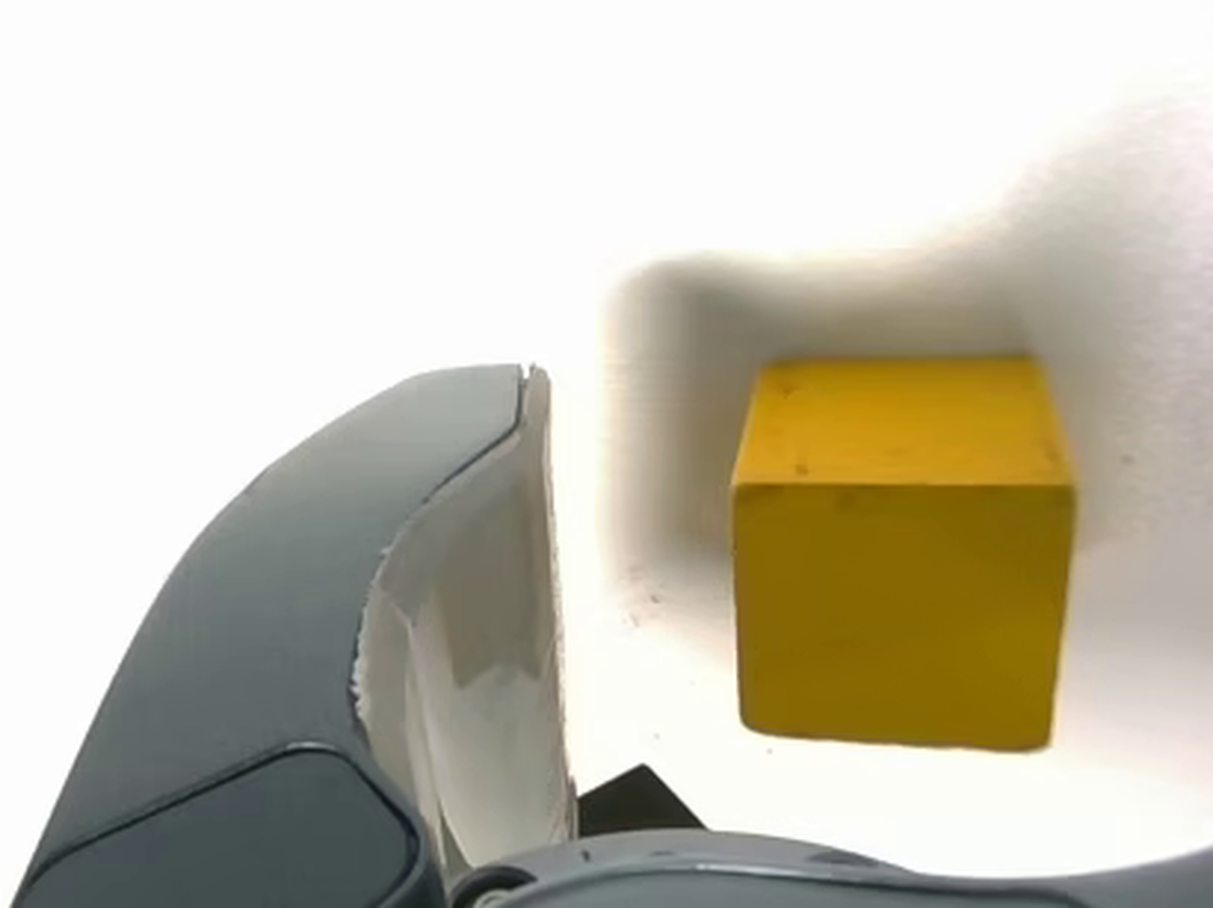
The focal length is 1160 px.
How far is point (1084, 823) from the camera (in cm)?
20.0
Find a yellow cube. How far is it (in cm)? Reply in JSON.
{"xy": [897, 486], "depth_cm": 13.8}
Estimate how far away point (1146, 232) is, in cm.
15.4
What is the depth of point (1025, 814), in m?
0.203
